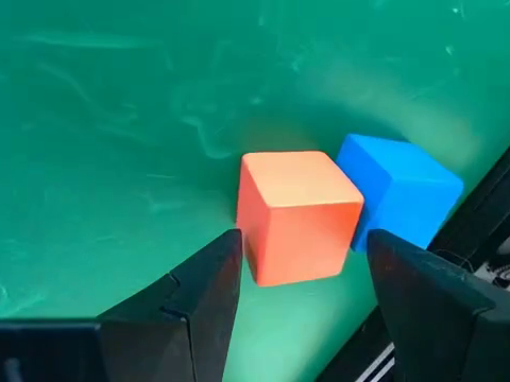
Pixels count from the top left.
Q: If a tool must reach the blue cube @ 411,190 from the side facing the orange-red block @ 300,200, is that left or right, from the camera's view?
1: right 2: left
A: 2: left
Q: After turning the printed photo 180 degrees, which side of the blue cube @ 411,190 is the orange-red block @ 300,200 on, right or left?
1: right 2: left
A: 1: right
